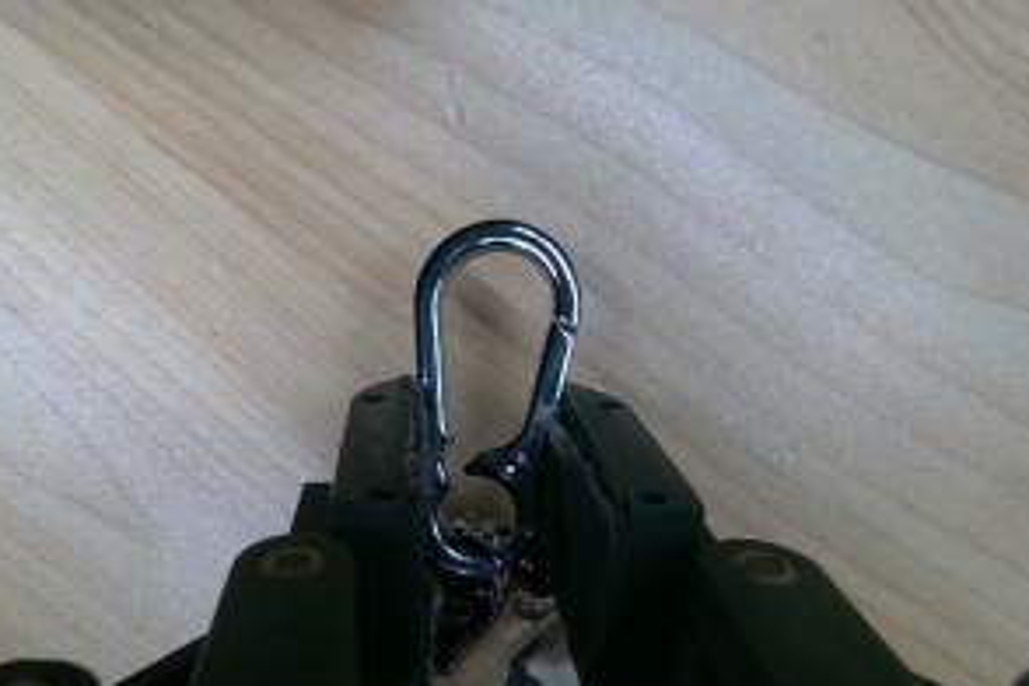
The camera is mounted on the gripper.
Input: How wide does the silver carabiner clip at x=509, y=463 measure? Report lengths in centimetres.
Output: About 1.6 centimetres.
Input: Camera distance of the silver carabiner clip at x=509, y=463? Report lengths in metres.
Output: It's 0.096 metres away.
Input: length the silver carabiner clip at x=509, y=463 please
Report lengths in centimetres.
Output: It's 4.3 centimetres long.
